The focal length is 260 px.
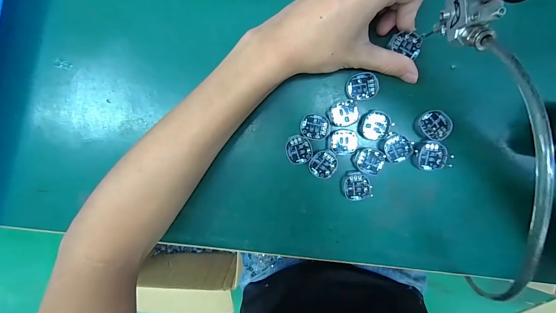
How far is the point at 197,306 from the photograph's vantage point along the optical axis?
2.477 ft

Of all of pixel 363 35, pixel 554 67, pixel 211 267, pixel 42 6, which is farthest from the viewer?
pixel 211 267

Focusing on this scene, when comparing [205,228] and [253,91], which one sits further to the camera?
[205,228]

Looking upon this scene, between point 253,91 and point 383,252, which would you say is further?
point 383,252

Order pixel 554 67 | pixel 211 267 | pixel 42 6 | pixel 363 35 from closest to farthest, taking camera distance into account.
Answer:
pixel 363 35, pixel 554 67, pixel 42 6, pixel 211 267

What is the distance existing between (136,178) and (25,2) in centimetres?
23.1

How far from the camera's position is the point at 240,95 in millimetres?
211

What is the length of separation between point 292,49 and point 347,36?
0.044m

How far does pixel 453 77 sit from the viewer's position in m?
0.245

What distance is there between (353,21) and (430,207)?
0.620 ft

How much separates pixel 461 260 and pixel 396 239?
6.4 cm

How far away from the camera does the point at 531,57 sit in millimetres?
247

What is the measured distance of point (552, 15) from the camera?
22.4cm

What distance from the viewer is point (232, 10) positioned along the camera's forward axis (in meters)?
0.261

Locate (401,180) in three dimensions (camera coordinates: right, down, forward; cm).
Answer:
(12.0, 2.4, 25.6)

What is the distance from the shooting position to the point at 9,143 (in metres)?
0.289

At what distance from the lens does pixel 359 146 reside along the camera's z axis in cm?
25.2

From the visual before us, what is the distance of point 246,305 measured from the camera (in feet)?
1.550

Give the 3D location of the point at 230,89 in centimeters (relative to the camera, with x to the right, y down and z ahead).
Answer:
(-3.8, -5.3, 21.0)

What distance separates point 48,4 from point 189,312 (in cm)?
76.3

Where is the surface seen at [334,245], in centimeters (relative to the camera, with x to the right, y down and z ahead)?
(5.9, 9.3, 27.3)

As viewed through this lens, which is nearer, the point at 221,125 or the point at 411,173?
the point at 221,125

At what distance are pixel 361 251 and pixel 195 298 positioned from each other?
2.173 feet
